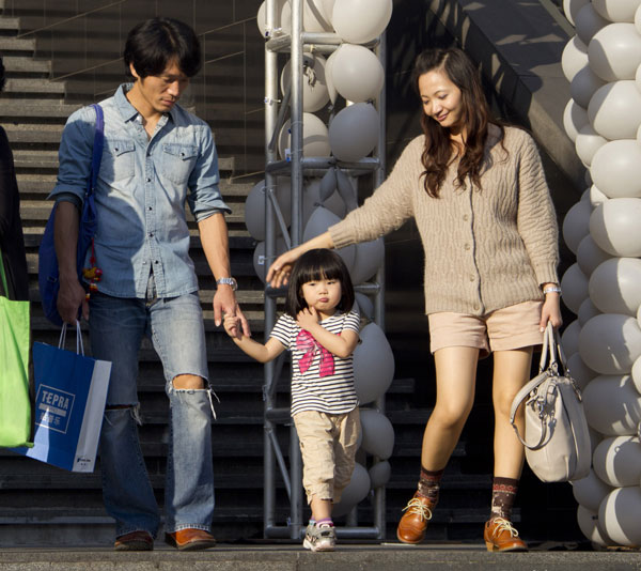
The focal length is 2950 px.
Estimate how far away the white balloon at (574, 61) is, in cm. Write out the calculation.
Opposite edges: (572, 37), (572, 80)
True size ≈ 19.6 cm
Size in pixels = 80 − 37 = 43 px
Depth = focal length × true size ÷ size in pixels = 2950 × 19.6 ÷ 43 = 1344.7 cm
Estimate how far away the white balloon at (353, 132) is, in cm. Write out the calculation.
Opposite edges: (354, 103), (354, 162)
True size ≈ 27.1 cm
Size in pixels = 162 − 103 = 59 px
Depth = focal length × true size ÷ size in pixels = 2950 × 27.1 ÷ 59 = 1355.0 cm
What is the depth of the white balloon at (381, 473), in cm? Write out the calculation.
Opposite edges: (380, 461), (380, 487)
True size ≈ 12.4 cm
Size in pixels = 487 − 461 = 26 px
Depth = focal length × true size ÷ size in pixels = 2950 × 12.4 ÷ 26 = 1406.9 cm
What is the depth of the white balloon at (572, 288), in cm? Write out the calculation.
Opposite edges: (574, 263), (574, 313)
True size ≈ 22.4 cm
Size in pixels = 313 − 263 = 50 px
Depth = focal length × true size ÷ size in pixels = 2950 × 22.4 ÷ 50 = 1321.6 cm
